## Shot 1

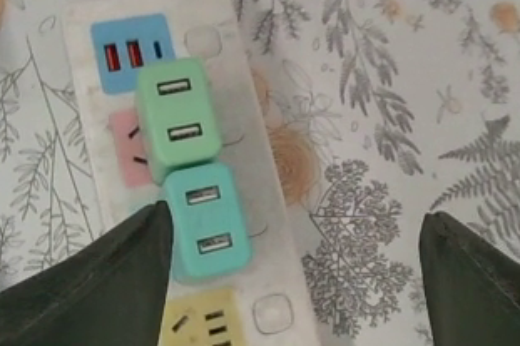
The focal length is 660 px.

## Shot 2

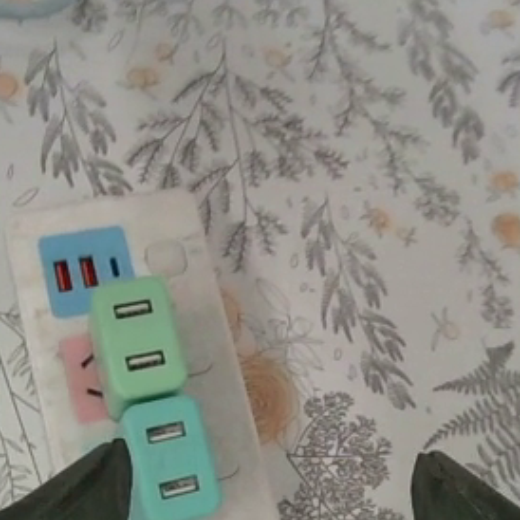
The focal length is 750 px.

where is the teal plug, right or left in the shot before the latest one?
left
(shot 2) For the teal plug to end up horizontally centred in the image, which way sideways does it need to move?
right
